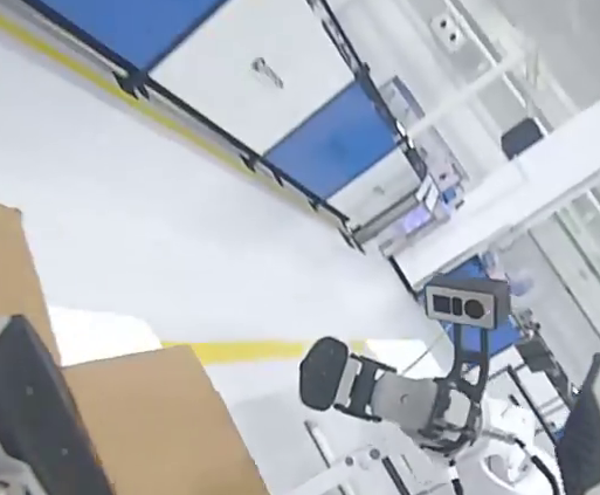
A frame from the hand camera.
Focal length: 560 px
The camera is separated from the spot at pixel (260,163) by 4398 mm.
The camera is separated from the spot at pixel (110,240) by 2149 mm.
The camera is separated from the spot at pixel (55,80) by 2524 mm.
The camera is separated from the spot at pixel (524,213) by 6158 mm.
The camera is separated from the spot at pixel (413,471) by 3043 mm.
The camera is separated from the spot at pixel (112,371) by 395 mm.
